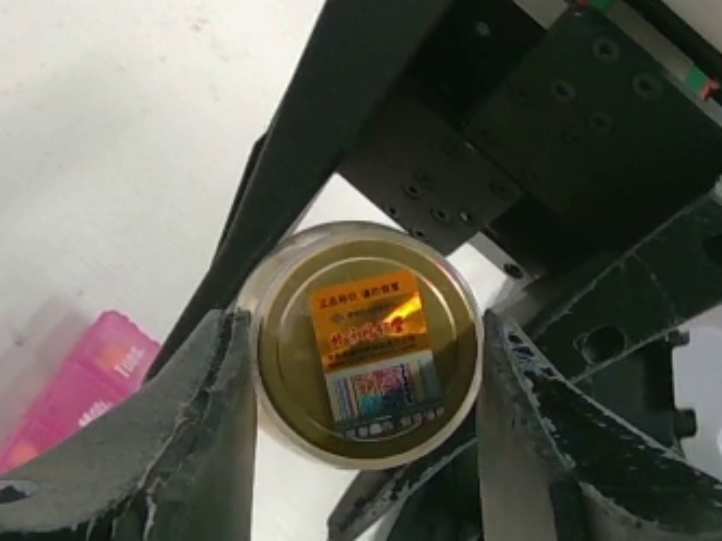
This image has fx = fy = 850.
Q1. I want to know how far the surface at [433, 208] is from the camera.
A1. Close to 21.9cm.

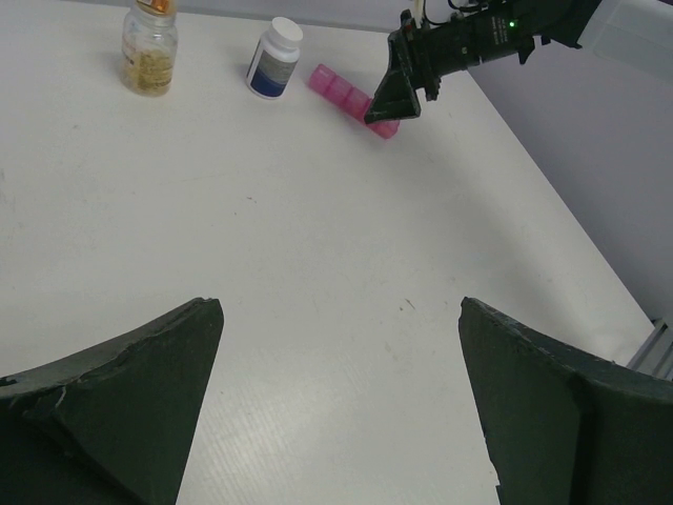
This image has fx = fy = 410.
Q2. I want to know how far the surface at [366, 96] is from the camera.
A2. Close to 59.3cm.

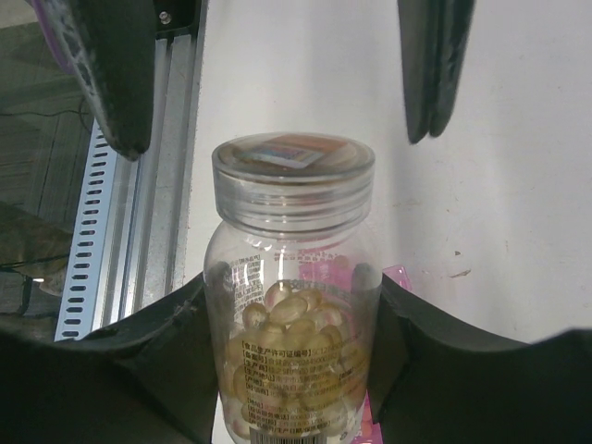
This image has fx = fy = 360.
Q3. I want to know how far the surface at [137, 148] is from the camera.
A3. Close to 9.4cm.

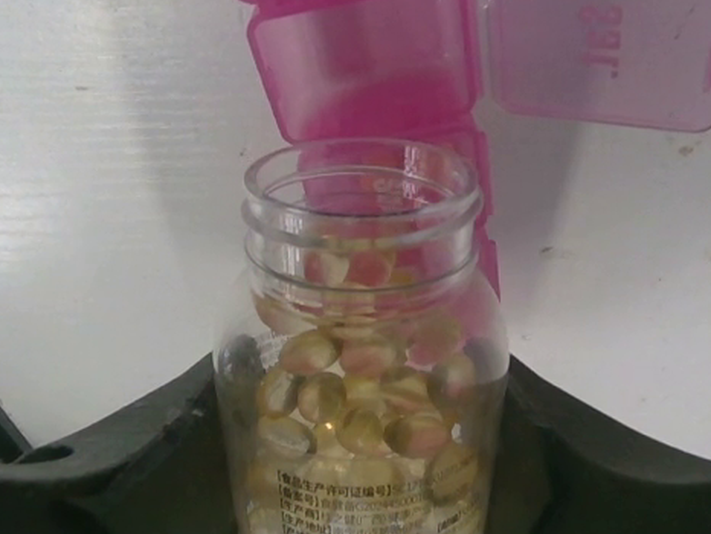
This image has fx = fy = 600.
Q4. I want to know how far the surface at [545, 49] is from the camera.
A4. Close to 9.9cm.

